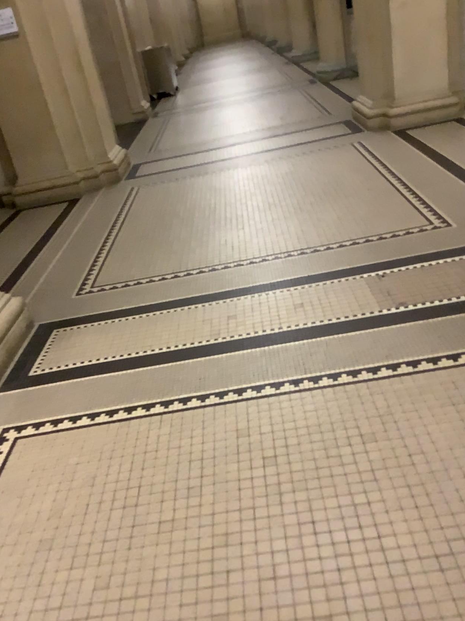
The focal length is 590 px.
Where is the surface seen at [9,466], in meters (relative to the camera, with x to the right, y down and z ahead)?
(-0.87, 0.61, 2.29)

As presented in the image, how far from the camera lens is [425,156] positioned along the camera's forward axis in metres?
4.99

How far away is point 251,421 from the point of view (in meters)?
2.26

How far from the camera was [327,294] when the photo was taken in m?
3.12

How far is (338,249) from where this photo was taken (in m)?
3.64

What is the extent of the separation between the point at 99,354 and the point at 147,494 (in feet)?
3.68

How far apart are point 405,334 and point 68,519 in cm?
157

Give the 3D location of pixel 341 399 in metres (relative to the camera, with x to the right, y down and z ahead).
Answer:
(0.42, 0.34, 2.30)

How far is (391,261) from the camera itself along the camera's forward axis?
10.9 ft

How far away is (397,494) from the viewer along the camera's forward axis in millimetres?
1809

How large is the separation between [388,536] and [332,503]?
0.67 ft

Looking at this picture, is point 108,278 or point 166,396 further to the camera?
point 108,278

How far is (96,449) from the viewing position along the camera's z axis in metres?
2.29

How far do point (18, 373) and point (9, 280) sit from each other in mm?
1533

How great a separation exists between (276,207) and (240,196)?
0.53 meters

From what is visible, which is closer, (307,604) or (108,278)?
(307,604)

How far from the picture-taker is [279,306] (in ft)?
10.2

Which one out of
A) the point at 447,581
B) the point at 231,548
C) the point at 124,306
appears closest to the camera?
the point at 447,581

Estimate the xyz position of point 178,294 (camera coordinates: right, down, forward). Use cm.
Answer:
(-32, -9, 346)

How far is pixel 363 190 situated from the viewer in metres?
4.51

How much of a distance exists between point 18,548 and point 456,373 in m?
1.68

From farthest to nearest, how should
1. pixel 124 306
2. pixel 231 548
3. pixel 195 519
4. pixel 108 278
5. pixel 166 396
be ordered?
pixel 108 278
pixel 124 306
pixel 166 396
pixel 195 519
pixel 231 548

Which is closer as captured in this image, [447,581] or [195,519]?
[447,581]
